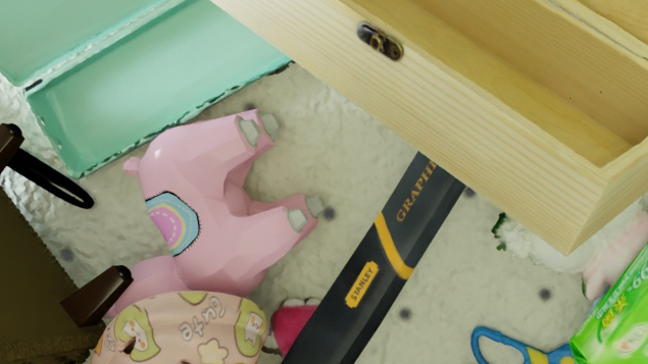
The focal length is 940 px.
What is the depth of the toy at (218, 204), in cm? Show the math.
Edges: (270, 114), (106, 316)
Physical size ≈ 16.5 cm
Size in pixels = √((270 - 106)² + (316 - 114)²) = 260 px
Depth = focal length × physical size / size in pixels = 940 × 16.5 / 260 = 59.7 cm
